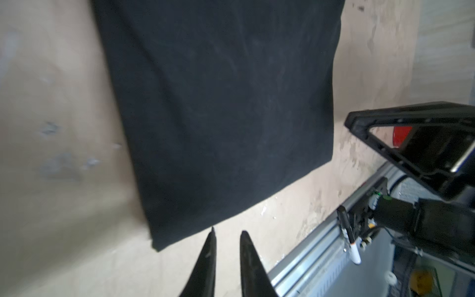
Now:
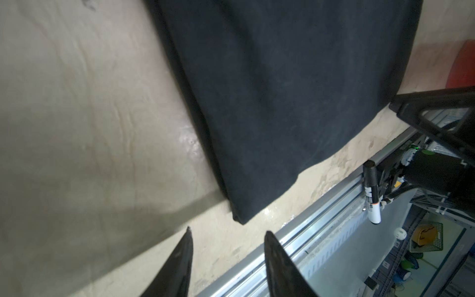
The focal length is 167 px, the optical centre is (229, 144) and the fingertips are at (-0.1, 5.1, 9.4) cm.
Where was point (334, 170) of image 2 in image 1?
[312, 215]
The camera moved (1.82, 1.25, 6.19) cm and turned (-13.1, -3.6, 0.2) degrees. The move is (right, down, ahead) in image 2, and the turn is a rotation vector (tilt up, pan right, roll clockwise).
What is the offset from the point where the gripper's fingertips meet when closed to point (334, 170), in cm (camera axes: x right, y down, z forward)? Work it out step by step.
Same point in image 1: (312, 215)
Lens distortion: small
Corrected for the turn = (312, 215) rotated by (13.1, 3.6, -0.2) degrees = (320, 174)
Disparity in x = 320 - 334 = -14 px
Pixels from centre = 320 - 229 = 91 px
Depth = (focal length * move right - pixels from centre * move ahead) / disparity = (167 * 1.82 - 91 * 6.19) / (-14) = (303.94 - 563.29) / (-14) = -259.35 / (-14) = 18.5 cm
Right of the camera ≈ 11.7 cm
Down from the camera ≈ 2.7 cm
Offset = (right, down, depth) - fingertips = (11.7, 2.7, 18.5) - (-0.1, 5.1, 9.4) = (11.8, -2.4, 9.1) cm
Between the fingers? no
